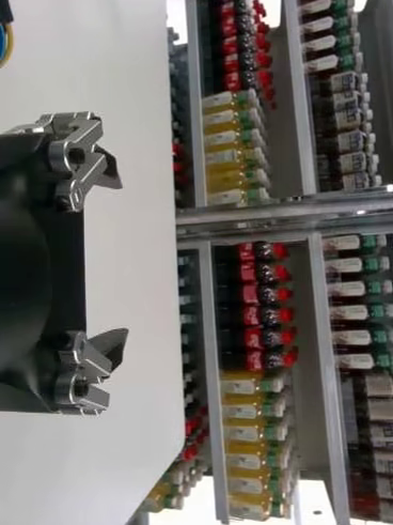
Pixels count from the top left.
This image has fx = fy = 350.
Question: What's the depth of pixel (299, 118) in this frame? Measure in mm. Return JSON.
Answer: {"value_mm": 1134}

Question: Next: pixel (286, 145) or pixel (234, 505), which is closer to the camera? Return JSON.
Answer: {"value": "pixel (234, 505)"}

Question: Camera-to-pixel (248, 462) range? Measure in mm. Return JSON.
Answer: {"value_mm": 1089}

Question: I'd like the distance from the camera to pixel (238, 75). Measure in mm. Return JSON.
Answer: {"value_mm": 1219}

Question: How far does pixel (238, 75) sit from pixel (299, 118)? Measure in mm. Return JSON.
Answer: {"value_mm": 283}

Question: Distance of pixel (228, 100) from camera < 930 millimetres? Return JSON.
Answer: {"value": false}

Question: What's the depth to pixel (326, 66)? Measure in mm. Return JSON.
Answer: {"value_mm": 1168}

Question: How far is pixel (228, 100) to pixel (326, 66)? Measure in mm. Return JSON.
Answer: {"value_mm": 345}

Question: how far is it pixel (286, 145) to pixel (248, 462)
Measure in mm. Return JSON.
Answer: {"value_mm": 1190}

